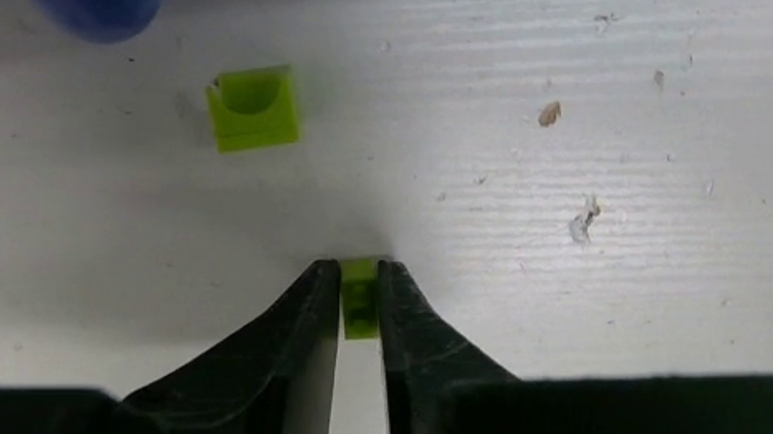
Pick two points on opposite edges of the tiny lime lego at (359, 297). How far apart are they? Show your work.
Physical size: about 1.8 cm
Opposite edges: (359, 260), (359, 338)
Size in pixels = 338 - 260 = 78 px
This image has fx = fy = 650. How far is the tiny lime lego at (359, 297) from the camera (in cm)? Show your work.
Distance = focal length * physical size / size in pixels = 650 * 1.8 / 78 = 15.0 cm
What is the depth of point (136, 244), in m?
0.145
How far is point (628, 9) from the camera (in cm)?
13.3
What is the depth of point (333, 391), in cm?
16.3
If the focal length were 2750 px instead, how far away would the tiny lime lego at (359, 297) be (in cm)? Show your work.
Distance = focal length * physical size / size in pixels = 2750 * 1.8 / 78 = 63.5 cm
